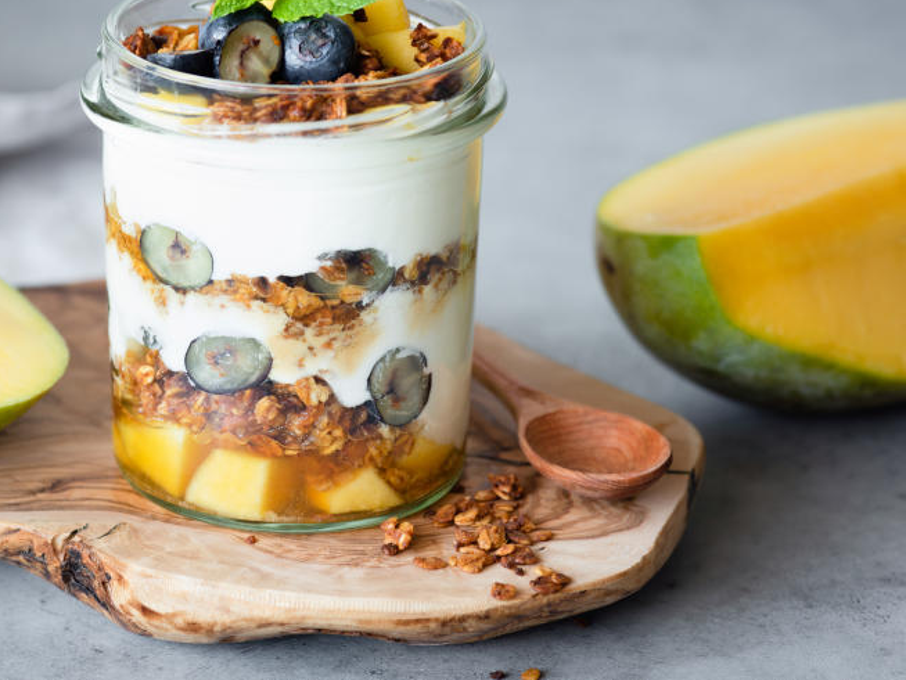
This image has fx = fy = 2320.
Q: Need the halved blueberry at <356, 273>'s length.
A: 1.7 cm
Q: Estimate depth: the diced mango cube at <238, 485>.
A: 45.4 cm
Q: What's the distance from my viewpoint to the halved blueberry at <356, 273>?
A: 43.7 cm
